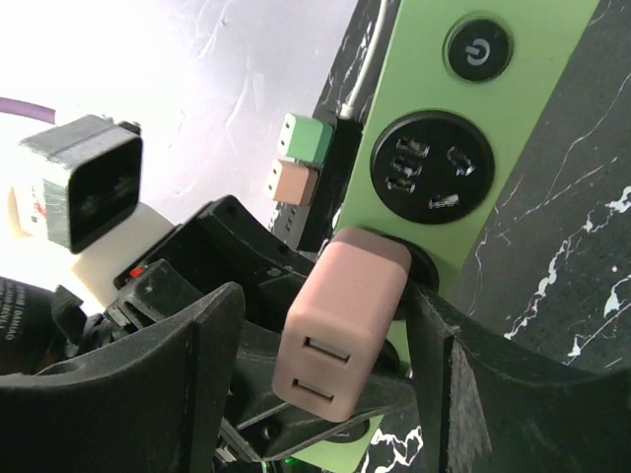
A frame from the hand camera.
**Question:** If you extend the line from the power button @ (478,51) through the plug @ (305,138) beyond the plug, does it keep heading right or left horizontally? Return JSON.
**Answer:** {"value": "left"}

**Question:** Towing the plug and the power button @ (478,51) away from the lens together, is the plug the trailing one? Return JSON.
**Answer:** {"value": "no"}

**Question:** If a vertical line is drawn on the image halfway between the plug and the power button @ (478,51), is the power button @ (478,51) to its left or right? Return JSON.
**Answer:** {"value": "right"}

